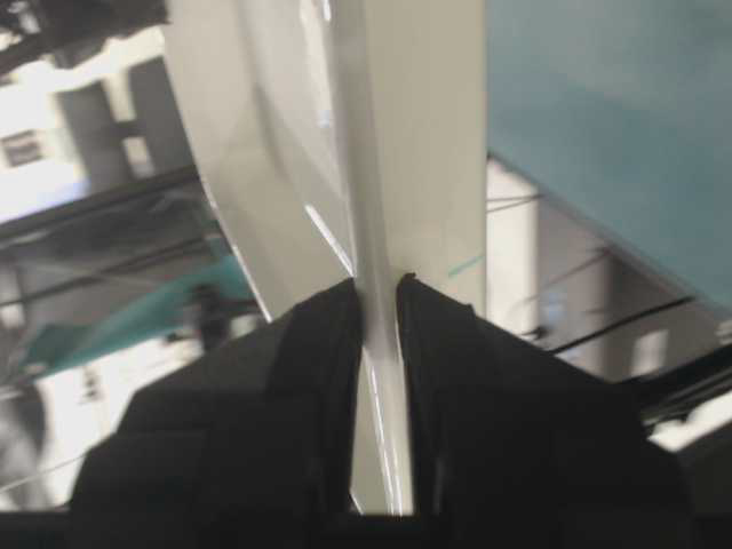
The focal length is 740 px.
Prompt: Is it more than 500 mm from the camera to pixel <631, 182>?
Response: yes

Prompt: how far away is pixel <641, 20> from the camera in this shot
[millimetres] Number only.
Response: 632

Prompt: the depth at pixel <683, 241> in millimetres? Number only.
Response: 677

Prompt: Looking at this photo, what's the depth of pixel <706, 209> in millimetres? Number only.
Response: 634

Prompt: Could you work out the distance between pixel <588, 104> and pixel <631, 182> in millimetres? Number only.
Response: 90

Prompt: Estimate depth: pixel <588, 104>. [millimetres] Number only.
Response: 740

